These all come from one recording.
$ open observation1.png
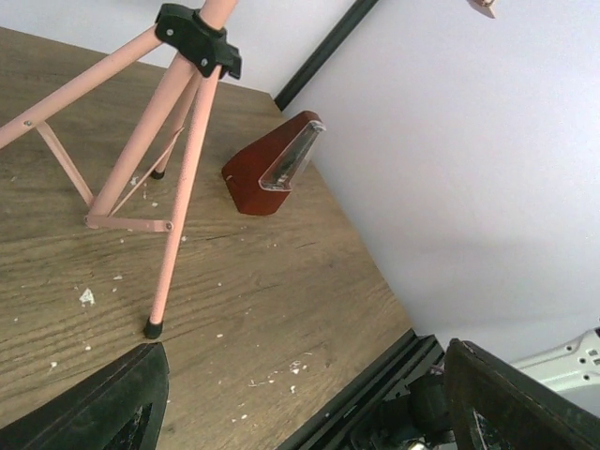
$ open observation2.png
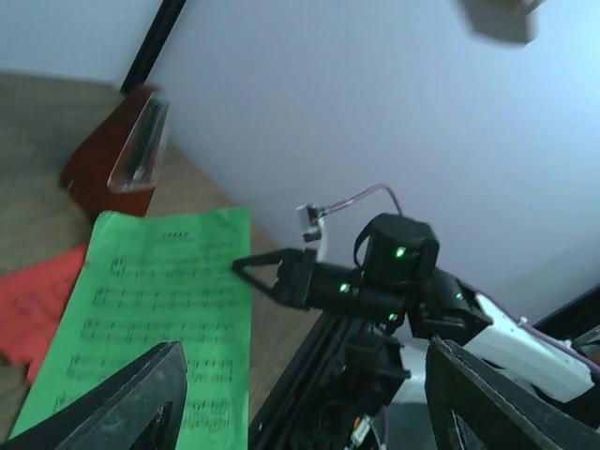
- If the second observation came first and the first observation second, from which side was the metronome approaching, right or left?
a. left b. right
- a
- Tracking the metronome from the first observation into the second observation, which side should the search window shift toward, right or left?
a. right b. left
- b
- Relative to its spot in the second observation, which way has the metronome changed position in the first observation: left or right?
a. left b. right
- b
